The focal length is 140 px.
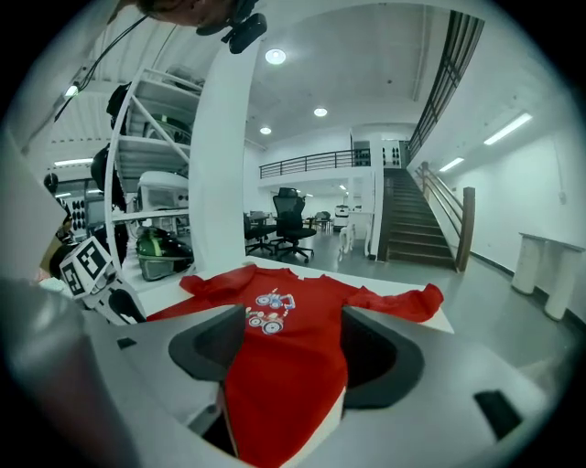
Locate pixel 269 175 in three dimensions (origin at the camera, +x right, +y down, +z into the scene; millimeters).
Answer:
(-1221, -3278, 6792)

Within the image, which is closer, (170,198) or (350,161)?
(170,198)

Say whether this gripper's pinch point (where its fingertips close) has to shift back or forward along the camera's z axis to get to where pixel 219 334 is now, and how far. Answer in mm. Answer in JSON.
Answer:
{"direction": "back", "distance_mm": 49}

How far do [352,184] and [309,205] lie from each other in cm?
212.9

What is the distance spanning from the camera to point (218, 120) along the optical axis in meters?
0.569

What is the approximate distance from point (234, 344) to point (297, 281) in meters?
0.384

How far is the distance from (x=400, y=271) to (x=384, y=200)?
3.484 feet

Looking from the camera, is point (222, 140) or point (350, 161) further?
point (350, 161)

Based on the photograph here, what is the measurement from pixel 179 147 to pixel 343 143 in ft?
20.522

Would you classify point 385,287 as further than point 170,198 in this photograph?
No

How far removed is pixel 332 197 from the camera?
5717 mm

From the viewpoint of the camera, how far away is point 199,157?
584 millimetres

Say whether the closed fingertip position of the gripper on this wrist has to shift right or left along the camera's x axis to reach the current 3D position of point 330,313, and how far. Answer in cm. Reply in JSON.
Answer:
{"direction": "right", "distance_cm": 9.5}

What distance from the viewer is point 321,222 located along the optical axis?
17.715ft

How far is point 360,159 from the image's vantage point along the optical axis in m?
4.829

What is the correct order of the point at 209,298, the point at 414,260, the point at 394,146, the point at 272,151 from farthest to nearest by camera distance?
the point at 272,151
the point at 394,146
the point at 414,260
the point at 209,298

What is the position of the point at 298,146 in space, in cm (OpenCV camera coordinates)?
(23.8, -435.4, 581.7)

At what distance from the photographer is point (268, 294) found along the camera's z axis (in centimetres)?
37.0

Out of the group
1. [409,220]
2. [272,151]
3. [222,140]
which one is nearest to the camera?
[222,140]

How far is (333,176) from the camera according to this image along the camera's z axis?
539.9 cm

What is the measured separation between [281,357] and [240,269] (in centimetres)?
34.9

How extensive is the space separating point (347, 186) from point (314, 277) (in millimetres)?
5784

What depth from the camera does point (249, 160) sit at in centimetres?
623.8

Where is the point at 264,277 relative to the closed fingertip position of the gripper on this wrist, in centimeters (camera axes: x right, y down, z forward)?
(-9.6, 8.7, 37.1)

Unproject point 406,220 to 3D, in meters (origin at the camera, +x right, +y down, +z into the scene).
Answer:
(2.378, -0.374, 2.415)

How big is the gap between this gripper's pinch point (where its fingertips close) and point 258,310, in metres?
0.243

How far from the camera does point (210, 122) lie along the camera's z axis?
540 millimetres
